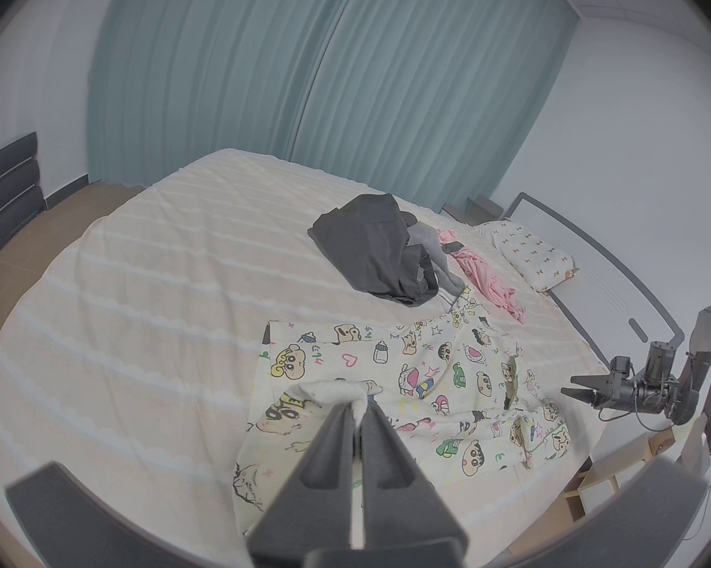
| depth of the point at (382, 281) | 42.9 cm |
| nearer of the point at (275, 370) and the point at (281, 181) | the point at (275, 370) |
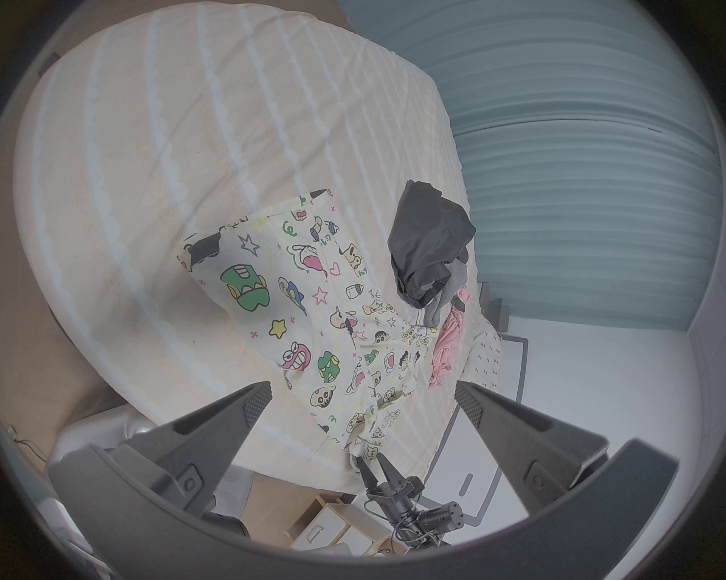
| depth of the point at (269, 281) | 19.2 cm |
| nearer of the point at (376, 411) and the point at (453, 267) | the point at (376, 411) |
